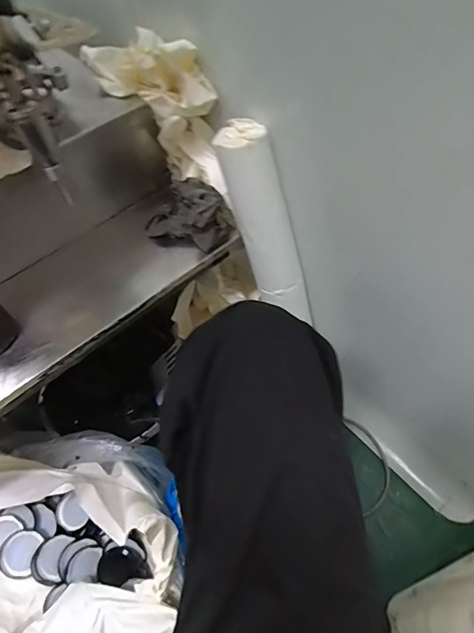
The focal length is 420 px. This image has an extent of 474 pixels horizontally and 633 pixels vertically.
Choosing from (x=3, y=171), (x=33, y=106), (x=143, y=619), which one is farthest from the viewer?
(x=143, y=619)

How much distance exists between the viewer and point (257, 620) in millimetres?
317

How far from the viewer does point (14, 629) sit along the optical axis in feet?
1.832

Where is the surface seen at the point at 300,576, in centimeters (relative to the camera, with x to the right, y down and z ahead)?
(4.9, 19.8, 32.4)

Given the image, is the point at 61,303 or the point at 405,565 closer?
the point at 61,303

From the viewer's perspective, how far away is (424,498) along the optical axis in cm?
66.9

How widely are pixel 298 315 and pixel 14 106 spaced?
446mm

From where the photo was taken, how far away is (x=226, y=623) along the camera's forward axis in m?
0.323

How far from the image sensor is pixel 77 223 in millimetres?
605

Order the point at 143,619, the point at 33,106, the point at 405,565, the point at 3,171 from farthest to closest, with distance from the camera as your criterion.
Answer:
the point at 405,565
the point at 143,619
the point at 3,171
the point at 33,106

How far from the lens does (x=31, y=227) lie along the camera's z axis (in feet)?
1.826

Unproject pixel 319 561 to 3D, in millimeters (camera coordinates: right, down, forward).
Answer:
(64, 190, 329)

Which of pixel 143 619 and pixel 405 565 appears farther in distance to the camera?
pixel 405 565

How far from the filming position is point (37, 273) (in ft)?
1.962

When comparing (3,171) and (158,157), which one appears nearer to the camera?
(3,171)

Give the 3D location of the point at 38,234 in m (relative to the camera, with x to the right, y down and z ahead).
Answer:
(-0.268, -0.110, 0.570)

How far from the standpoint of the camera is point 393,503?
26.45 inches

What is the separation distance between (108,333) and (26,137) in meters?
0.235

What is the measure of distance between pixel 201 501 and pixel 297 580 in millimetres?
104

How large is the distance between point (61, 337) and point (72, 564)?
1.135 ft

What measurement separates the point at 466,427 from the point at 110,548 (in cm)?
57.3

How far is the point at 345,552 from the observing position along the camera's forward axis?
334 mm
